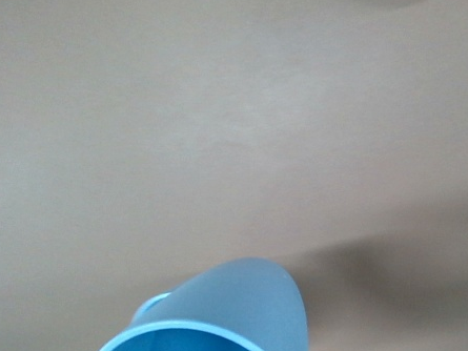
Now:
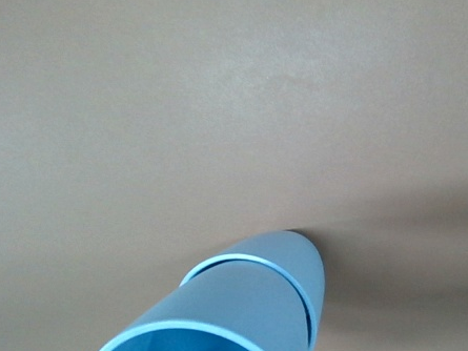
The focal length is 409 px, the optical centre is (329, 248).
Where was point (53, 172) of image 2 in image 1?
[43, 224]
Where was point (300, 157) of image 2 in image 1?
[243, 206]
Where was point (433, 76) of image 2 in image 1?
[344, 139]
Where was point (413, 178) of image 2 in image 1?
[336, 220]
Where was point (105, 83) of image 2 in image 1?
[83, 151]
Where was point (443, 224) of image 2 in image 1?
[363, 257]
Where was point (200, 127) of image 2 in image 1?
[161, 185]
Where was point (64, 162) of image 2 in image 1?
[52, 215]
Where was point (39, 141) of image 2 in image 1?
[31, 199]
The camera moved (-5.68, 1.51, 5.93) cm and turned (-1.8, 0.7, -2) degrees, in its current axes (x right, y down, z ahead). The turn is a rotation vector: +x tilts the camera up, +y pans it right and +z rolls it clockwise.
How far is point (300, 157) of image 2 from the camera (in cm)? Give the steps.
Match in image 1: (243, 206)
Lens distortion: small
Without the rotation = (243, 206) rotated by (1.8, -0.7, 2) degrees = (239, 190)
Shift in x = 239 - 300 = -61 px
Pixels from centre = 239 - 329 = -90 px
Depth = (focal length * move right - pixels from centre * move ahead) / shift = (409 * (-5.68) - (-90) * 5.93) / (-61) = (-2323.12 - (-533.7)) / (-61) = -1789.42 / (-61) = 29.3 cm
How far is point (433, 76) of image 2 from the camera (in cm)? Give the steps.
Match in image 1: (344, 139)
Lens distortion: small
Without the rotation = (344, 139) rotated by (1.8, -0.7, 2) degrees = (343, 126)
Shift in x = 343 - 433 = -90 px
Pixels from centre = 343 - 329 = 14 px
Depth = (focal length * move right - pixels from centre * move ahead) / shift = (409 * (-5.68) - 14 * 5.93) / (-90) = (-2323.12 - 83.02) / (-90) = -2406.14 / (-90) = 26.7 cm
